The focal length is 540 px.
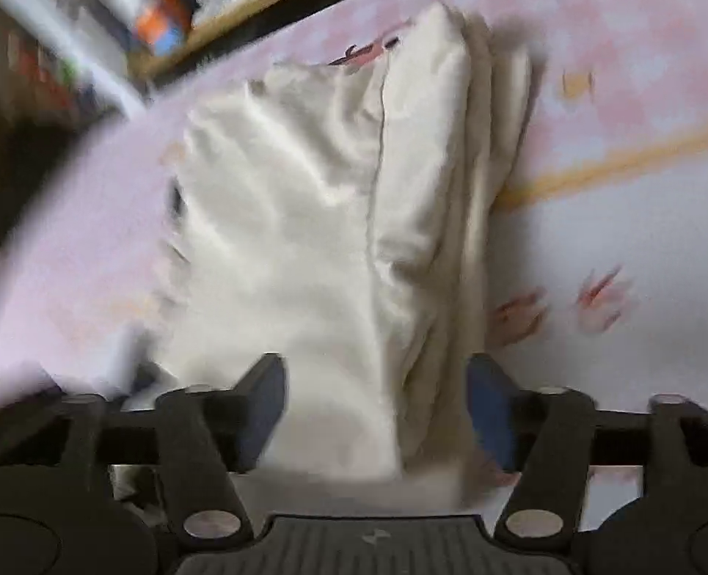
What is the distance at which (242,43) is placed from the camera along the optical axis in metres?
0.640

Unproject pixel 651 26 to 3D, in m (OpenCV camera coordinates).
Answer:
(0.183, -0.157, 0.274)

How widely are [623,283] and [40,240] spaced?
0.692m

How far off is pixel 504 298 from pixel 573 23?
204mm

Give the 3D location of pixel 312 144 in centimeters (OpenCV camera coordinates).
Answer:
(-2.7, -9.0, 34.0)

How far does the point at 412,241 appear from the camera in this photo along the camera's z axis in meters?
0.253

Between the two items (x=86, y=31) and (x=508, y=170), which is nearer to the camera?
(x=508, y=170)

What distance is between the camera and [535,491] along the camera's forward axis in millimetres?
64

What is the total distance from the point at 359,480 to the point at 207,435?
168 mm

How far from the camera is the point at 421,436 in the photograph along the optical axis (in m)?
0.229

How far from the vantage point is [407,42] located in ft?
1.036

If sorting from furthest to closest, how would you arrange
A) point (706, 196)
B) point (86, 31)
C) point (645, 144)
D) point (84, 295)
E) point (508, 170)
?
1. point (86, 31)
2. point (84, 295)
3. point (508, 170)
4. point (645, 144)
5. point (706, 196)

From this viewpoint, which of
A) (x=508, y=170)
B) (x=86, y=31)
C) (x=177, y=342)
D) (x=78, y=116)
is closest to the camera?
(x=508, y=170)

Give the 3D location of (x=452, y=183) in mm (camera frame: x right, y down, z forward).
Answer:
(49, -51, 266)

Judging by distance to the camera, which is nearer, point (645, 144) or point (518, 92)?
point (645, 144)

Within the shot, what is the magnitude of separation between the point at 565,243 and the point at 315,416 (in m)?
0.145

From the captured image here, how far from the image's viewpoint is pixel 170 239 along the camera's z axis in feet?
1.405

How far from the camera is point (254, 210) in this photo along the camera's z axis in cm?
36.3

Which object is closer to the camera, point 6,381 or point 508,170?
point 508,170

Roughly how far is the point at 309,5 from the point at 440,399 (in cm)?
51.6

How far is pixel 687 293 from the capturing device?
7.77 inches

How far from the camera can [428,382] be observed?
9.28 inches

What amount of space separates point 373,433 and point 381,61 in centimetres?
25.0
